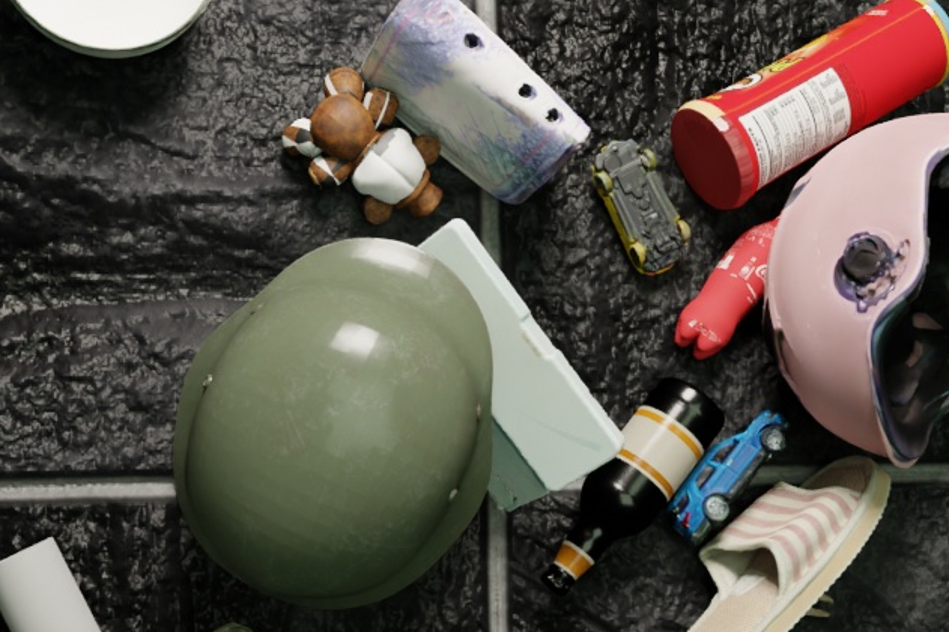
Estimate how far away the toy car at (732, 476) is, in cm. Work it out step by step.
Edges: (776, 412), (679, 534)
Actual size ≈ 11.8 cm
Apparent size = √((776 − 679)² + (534 − 412)²) = 156 px
Focal length ≈ 1380 px
Depth = focal length × actual size ÷ apparent size = 1380 × 11.8 ÷ 156 = 104.4 cm
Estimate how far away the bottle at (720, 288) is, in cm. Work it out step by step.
Edges: (777, 218), (682, 346)
Actual size ≈ 12.3 cm
Apparent size = √((777 − 682)² + (346 − 218)²) = 159 px
Depth = focal length × actual size ÷ apparent size = 1380 × 12.3 ÷ 159 = 106.8 cm
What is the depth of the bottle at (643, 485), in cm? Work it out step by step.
Edges: (699, 389), (553, 590)
Actual size ≈ 18.5 cm
Apparent size = √((699 − 553)² + (590 − 389)²) = 248 px
Depth = focal length × actual size ÷ apparent size = 1380 × 18.5 ÷ 248 = 102.9 cm
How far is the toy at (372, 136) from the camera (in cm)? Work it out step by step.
Edges: (314, 108), (438, 205)
Actual size ≈ 11.4 cm
Apparent size = √((438 − 314)² + (205 − 108)²) = 157 px
Depth = focal length × actual size ÷ apparent size = 1380 × 11.4 ÷ 157 = 100.2 cm
